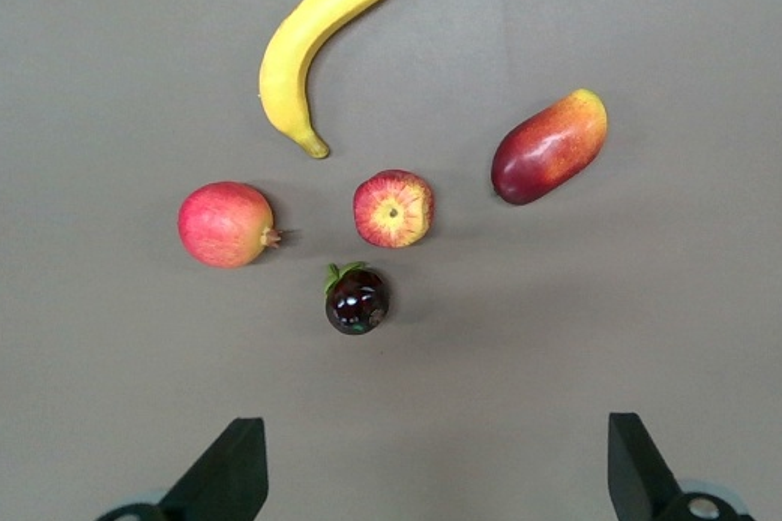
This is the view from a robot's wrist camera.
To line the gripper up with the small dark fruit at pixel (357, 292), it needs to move 98 mm to the left.
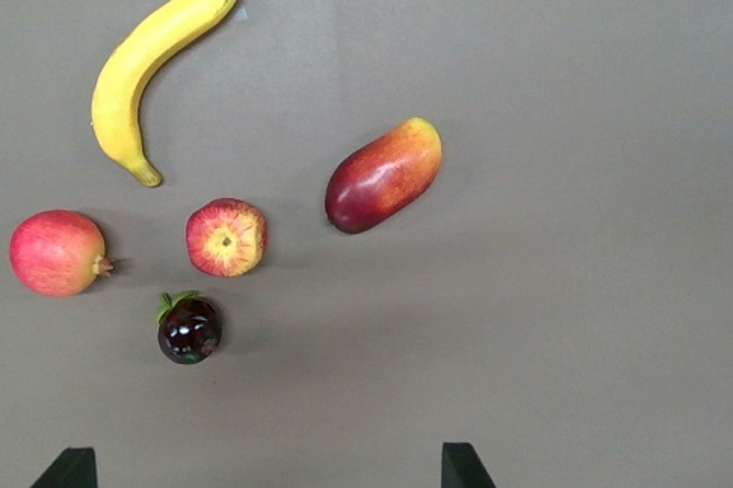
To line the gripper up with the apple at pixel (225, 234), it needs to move 61 mm to the left.
